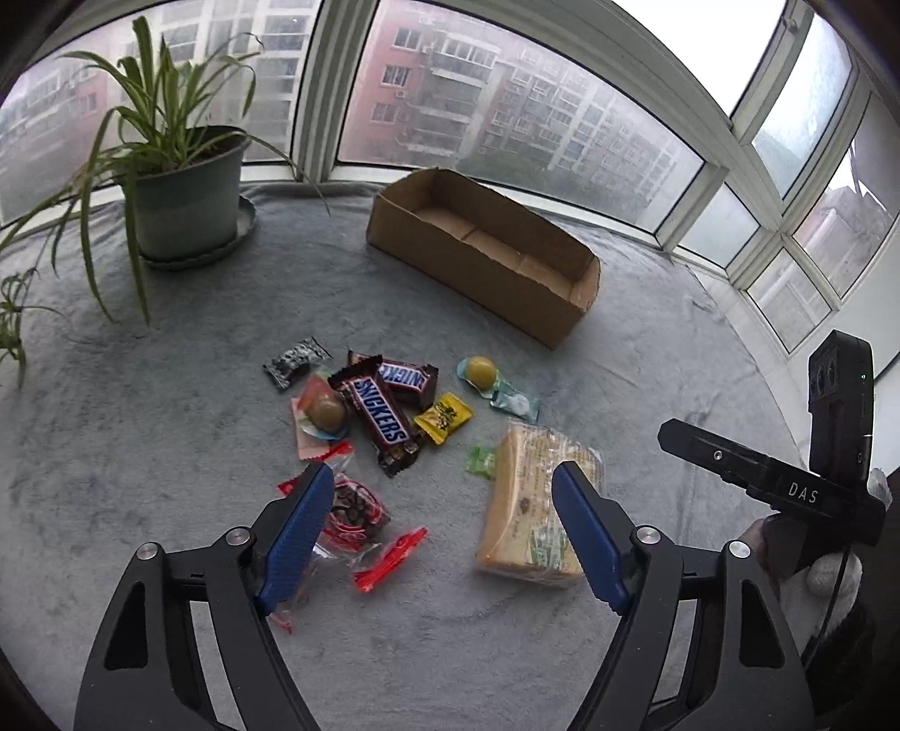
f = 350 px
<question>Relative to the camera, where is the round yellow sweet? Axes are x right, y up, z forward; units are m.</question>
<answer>(0.030, 0.002, 0.289)</answer>
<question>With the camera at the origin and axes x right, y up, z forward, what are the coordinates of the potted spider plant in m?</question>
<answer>(-0.217, 0.160, 0.190)</answer>
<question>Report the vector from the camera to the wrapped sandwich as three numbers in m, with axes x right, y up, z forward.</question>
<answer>(0.059, -0.091, 0.205)</answer>
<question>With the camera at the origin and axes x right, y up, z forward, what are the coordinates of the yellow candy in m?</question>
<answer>(0.000, -0.032, 0.259)</answer>
